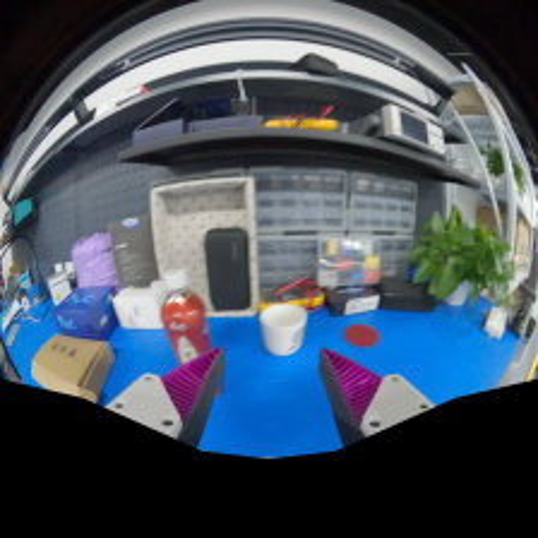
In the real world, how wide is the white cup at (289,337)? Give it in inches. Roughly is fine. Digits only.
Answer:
3
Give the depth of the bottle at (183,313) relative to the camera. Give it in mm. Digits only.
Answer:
243
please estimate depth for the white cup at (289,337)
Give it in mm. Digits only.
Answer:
379
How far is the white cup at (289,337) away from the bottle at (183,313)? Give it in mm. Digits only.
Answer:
211
